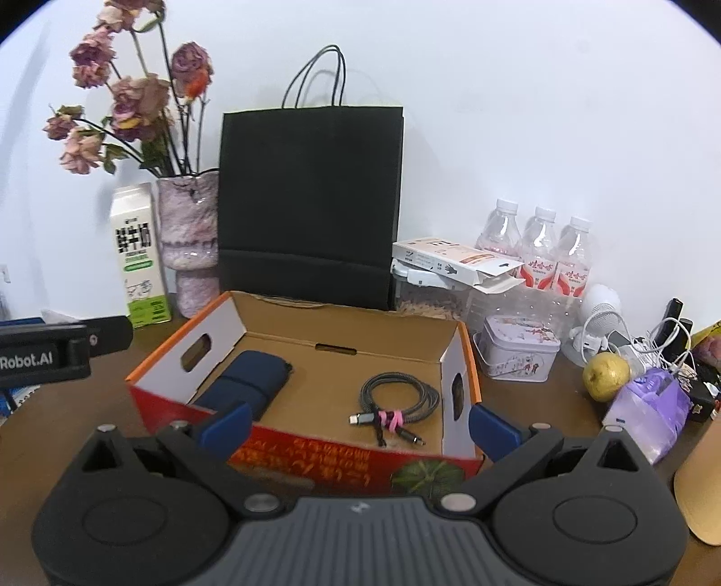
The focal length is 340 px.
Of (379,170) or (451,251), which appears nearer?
(379,170)

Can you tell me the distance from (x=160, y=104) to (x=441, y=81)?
39.3cm

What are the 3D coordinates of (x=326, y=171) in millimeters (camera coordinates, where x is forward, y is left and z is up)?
(379, 42, 188)

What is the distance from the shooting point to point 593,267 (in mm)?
461

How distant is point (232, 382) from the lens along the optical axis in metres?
0.34

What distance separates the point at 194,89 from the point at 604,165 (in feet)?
1.88

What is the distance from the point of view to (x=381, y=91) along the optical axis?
1.343ft

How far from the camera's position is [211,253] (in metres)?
0.47

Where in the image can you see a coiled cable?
(399, 396)

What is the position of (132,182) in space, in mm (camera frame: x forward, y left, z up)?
(545, 486, 304)

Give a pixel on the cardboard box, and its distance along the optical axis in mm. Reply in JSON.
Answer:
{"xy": [346, 335], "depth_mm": 459}

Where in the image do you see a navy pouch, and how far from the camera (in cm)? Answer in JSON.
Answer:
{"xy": [245, 383], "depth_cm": 34.5}

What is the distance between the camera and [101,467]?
6.2 cm

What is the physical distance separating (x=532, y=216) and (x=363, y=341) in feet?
1.06

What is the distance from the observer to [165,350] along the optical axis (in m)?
0.32

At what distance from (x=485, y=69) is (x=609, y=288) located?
0.40 meters

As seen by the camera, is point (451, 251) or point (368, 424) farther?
point (451, 251)

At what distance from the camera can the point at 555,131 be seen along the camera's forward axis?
0.38 meters

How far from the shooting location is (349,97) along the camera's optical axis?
421 millimetres

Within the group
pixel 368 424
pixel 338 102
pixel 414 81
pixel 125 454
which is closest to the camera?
pixel 125 454
